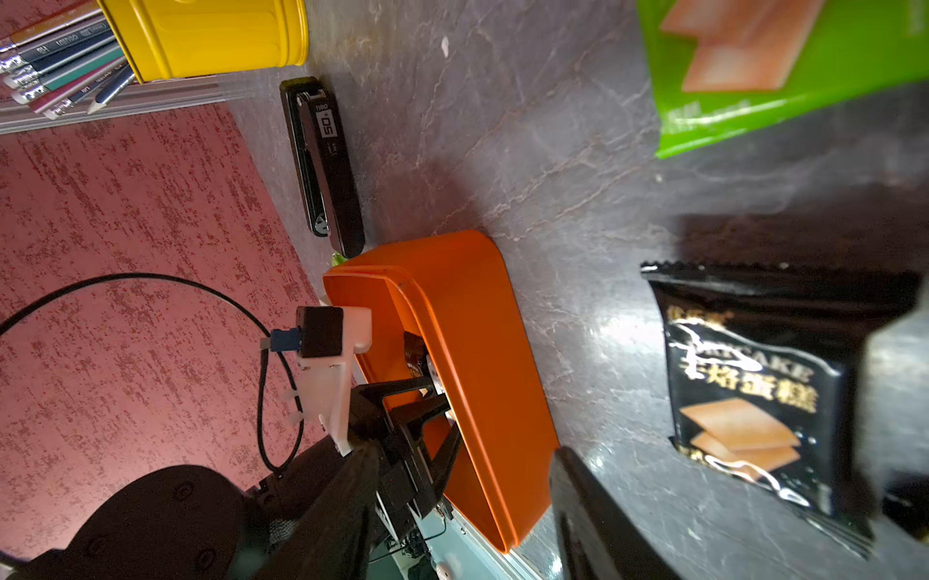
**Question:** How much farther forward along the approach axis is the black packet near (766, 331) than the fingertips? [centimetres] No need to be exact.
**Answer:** 1 centimetre

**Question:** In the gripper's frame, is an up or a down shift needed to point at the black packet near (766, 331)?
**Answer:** up

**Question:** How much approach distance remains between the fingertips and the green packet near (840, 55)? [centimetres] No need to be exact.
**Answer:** 1 centimetre

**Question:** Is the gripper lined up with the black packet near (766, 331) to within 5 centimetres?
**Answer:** no

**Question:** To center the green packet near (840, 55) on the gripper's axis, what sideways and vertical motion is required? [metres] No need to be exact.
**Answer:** right by 0.07 metres, then up by 0.10 metres

